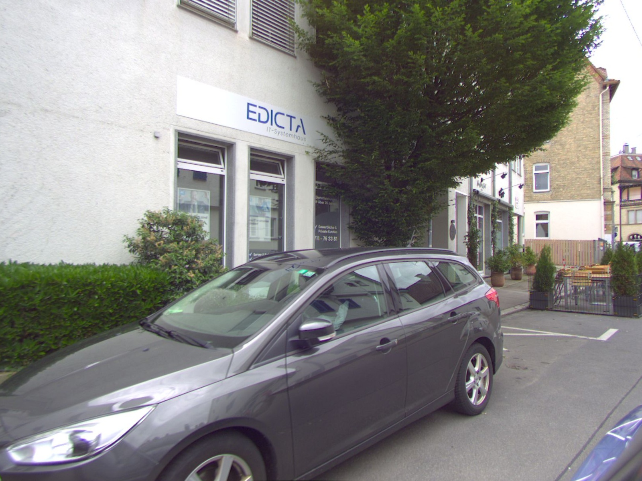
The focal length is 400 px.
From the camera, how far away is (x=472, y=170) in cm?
928

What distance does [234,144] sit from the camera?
22.5 ft

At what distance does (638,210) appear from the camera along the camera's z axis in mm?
61414

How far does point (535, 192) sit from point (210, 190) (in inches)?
1105

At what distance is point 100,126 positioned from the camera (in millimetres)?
5359

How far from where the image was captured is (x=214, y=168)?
682 cm

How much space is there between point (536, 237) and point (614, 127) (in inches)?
353

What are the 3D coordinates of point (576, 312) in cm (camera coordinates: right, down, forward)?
(550, 148, 893)

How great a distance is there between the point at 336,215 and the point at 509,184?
12400 mm

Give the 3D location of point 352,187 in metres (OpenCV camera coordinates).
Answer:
(0.70, -1.15, 9.00)

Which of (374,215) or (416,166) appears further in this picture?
(416,166)

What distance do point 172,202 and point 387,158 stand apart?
4208 millimetres

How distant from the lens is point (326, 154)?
8.33 meters

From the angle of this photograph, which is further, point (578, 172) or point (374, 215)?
point (578, 172)

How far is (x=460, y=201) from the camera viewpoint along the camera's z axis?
13.7 m

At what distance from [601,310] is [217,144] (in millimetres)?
8810

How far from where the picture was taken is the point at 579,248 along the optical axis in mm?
24963

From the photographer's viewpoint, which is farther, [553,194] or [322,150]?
[553,194]

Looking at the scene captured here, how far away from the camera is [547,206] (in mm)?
28768

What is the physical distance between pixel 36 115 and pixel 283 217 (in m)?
4.35

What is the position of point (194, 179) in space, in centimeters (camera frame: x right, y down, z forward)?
(-332, -154, 1023)
